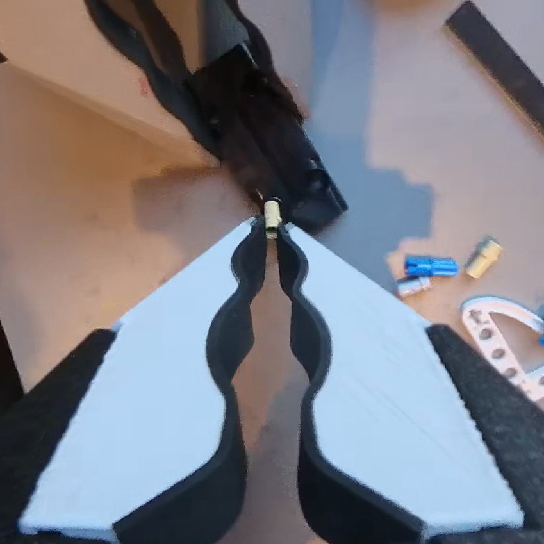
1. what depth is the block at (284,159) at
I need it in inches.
About 6.0 in from the camera.
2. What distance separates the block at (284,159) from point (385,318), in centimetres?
It's about 7.0 cm.
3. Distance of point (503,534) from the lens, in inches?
2.5 in, roughly.
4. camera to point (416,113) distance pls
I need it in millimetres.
The depth is 153 mm.
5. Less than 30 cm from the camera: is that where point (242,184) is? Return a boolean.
true
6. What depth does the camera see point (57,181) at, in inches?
Point (57,181) sits about 6.7 in away.
